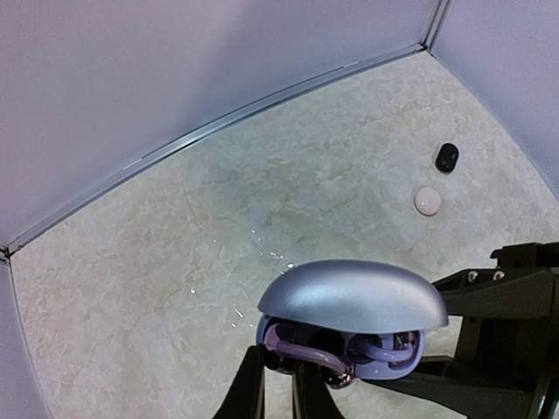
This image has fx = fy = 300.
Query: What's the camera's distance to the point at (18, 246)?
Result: 0.462 meters
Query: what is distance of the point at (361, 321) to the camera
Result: 0.080 meters
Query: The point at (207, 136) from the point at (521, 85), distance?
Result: 0.714 meters
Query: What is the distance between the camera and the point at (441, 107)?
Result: 0.561 meters
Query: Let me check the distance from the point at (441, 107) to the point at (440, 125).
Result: 0.055 meters
